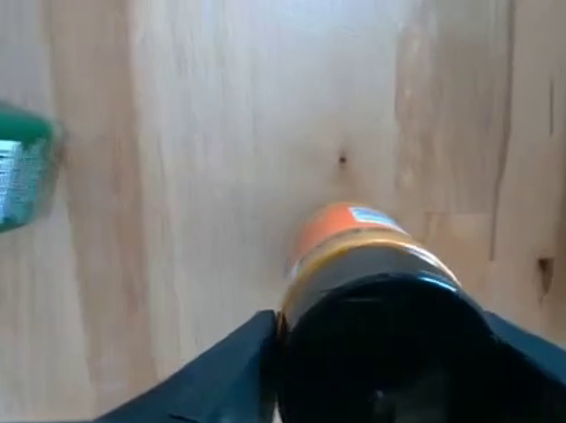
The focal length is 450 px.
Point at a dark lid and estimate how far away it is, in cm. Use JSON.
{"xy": [385, 395], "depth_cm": 8.7}
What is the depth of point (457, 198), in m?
0.190
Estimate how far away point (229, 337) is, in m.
0.089
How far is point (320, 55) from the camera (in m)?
0.173
